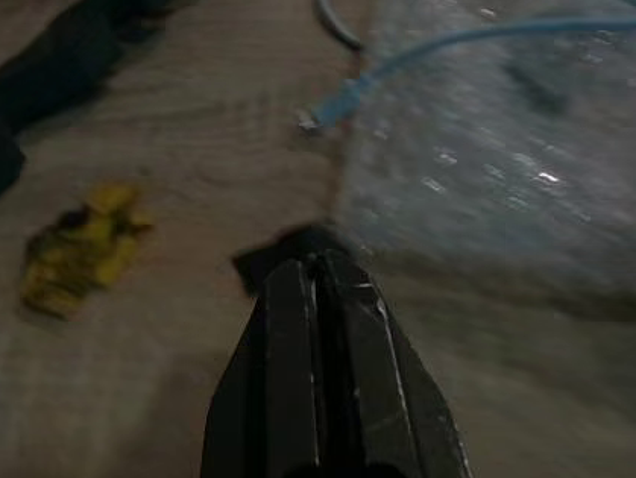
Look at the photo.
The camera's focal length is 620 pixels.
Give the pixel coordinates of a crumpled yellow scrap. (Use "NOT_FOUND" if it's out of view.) 82,252
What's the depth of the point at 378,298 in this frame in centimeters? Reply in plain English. Its depth is about 8.7 cm.
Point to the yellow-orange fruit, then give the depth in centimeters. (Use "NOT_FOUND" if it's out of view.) NOT_FOUND
